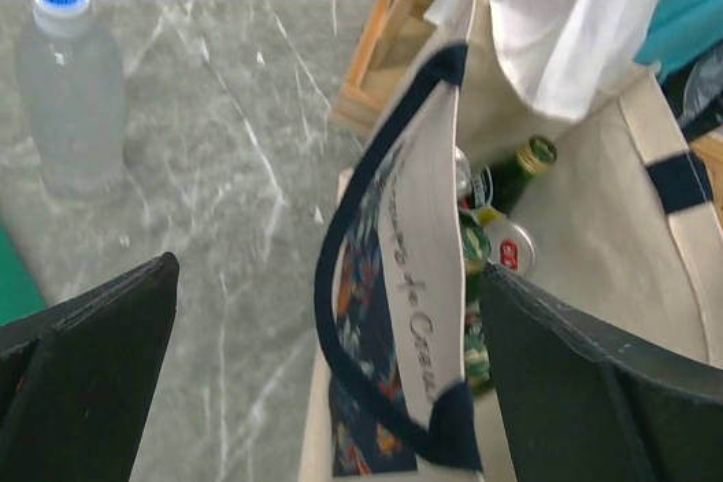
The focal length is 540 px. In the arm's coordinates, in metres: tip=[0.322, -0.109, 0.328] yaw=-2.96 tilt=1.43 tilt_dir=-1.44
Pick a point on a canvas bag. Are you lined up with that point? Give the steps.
Canvas bag: pixel (622, 225)
Spot straight below the gripper: (198, 431)
Offset right in the picture ≈ 0.252 m
Offset up in the picture ≈ 0.127 m
Picture right, in the arm's axes = (cos(yaw), sin(yaw)) = (cos(-2.96), sin(-2.96)) = (-0.984, -0.181)
Picture up, in the arm's axes = (-sin(yaw), cos(yaw)) = (0.181, -0.984)
Move = offset right × picture right + offset up × picture up = 0.252 × (-0.984, -0.181) + 0.127 × (0.181, -0.984) = (-0.225, -0.171) m
Target = tip + move = (0.322, -0.109) + (-0.225, -0.171) = (0.097, -0.280) m
Distance to move = √((-0.225)² + (-0.171)²) = 0.283 m
Lined up (within 0.02 m)? 0.283 ≥ 0.02, so no
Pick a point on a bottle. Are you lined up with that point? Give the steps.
Bottle: pixel (69, 60)
Spot straight below the gripper: (198, 431)
Offset right in the picture ≈ -0.124 m
Offset up in the picture ≈ 0.174 m
Picture right, in the arm's axes = (cos(yaw), sin(yaw)) = (cos(-2.96), sin(-2.96)) = (-0.984, -0.181)
Picture up, in the arm's axes = (-sin(yaw), cos(yaw)) = (0.181, -0.984)
Move = offset right × picture right + offset up × picture up = -0.124 × (-0.984, -0.181) + 0.174 × (0.181, -0.984) = (0.154, -0.149) m
Target = tip + move = (0.322, -0.109) + (0.154, -0.149) = (0.476, -0.258) m
Distance to move = √(0.154² + (-0.149)²) = 0.214 m
Lined up (within 0.02 m)? 0.214 ≥ 0.02, so no
